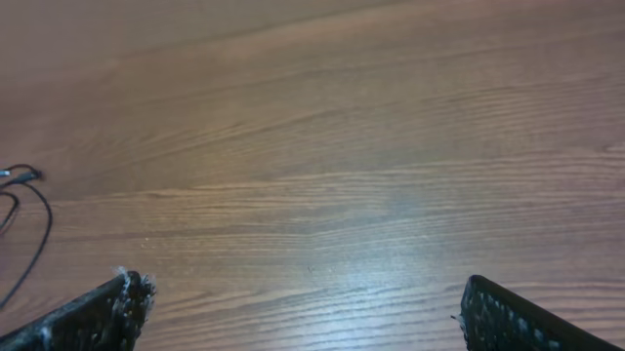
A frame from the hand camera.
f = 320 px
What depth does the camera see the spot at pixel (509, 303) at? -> It's 0.075 meters away.
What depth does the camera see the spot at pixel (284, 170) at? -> It's 0.493 meters away.
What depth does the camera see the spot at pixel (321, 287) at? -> It's 0.397 meters away.
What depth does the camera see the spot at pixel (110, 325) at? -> It's 0.075 meters away.
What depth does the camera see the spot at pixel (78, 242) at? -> It's 0.509 meters away.
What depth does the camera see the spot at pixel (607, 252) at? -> It's 0.351 meters away.
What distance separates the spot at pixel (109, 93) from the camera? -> It's 0.685 meters away.
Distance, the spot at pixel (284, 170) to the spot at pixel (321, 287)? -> Straight line: 0.185 meters.
